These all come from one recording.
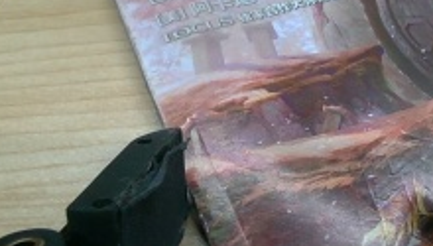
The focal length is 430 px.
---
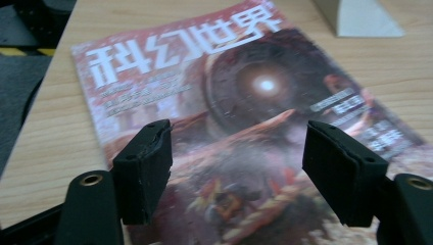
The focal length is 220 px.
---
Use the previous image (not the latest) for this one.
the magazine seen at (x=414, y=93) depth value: 11.0 cm
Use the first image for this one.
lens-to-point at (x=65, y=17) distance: 15.0 cm
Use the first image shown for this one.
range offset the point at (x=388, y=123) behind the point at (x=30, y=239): 3.7 cm
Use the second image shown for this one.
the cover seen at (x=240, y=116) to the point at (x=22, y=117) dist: 97.3 cm
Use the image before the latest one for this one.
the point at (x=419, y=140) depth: 9.9 cm
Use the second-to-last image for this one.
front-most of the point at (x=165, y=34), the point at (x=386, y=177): The point at (x=386, y=177)
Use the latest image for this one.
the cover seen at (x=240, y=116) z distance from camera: 15.6 cm
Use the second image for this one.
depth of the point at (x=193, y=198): 12.5 cm
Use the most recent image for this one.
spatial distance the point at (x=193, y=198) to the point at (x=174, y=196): 1.0 cm
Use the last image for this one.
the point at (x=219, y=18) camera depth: 21.4 cm
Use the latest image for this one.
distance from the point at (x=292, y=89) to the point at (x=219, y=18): 10.3 cm
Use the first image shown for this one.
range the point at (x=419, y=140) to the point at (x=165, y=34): 7.9 cm
